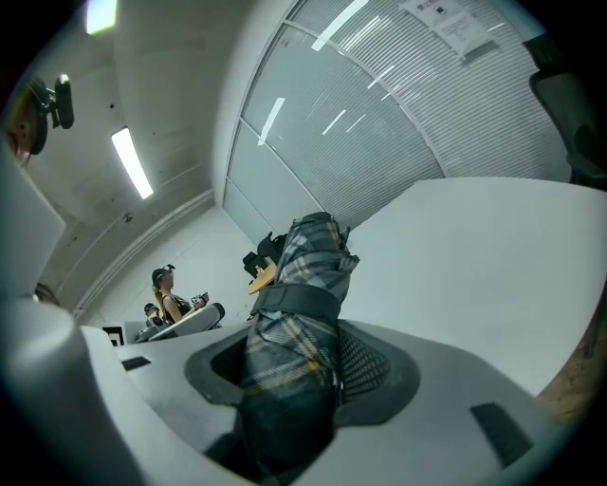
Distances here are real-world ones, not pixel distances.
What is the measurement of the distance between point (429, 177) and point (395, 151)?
28.7 centimetres

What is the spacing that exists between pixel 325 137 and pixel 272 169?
716 mm

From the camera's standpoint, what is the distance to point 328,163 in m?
1.099

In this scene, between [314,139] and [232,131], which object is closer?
[314,139]

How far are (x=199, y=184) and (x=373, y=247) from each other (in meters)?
3.556

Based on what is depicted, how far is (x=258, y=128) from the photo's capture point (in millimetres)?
1192

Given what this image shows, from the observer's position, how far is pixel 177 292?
7.213ft

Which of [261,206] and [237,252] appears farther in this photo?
[237,252]

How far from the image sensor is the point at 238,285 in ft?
9.081

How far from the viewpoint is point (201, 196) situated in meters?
2.270

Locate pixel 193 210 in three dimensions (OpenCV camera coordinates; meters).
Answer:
(-2.321, -0.754, 2.553)

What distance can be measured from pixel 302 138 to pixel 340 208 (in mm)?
724

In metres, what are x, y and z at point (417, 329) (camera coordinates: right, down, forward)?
(0.217, 0.160, 0.207)

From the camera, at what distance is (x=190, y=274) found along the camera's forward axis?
93.21 inches

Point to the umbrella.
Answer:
[299,318]

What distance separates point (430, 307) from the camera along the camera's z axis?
8.71 inches

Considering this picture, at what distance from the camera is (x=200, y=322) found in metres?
0.143

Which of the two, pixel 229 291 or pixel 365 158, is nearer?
pixel 365 158
